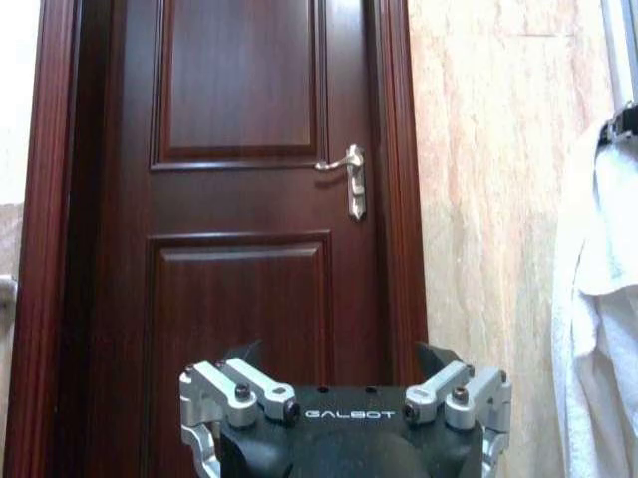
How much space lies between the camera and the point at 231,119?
832 millimetres

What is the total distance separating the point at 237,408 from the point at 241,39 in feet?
2.89

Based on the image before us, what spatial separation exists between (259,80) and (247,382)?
80.6 cm

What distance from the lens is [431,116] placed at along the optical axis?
75.4 cm

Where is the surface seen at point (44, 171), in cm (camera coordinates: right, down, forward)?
(-59.6, -10.7, 68.3)

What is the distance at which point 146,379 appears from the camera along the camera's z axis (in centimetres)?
74.0

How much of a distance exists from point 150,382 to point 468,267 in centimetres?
74.5

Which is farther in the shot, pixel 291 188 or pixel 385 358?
pixel 291 188

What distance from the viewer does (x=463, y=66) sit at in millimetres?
775

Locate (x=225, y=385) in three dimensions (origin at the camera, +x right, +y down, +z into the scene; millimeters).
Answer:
(-45, 50, 147)

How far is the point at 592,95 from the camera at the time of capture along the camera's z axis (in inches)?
30.65

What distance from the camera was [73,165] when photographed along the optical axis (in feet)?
2.31

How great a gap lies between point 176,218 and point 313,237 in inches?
13.24

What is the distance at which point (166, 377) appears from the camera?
74.4 centimetres

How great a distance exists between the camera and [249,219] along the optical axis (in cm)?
80.0

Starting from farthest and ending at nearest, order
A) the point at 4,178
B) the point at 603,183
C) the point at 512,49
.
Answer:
the point at 512,49 → the point at 4,178 → the point at 603,183

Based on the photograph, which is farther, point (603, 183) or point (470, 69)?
point (470, 69)

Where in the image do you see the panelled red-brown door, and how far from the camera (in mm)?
(238, 199), 805 mm
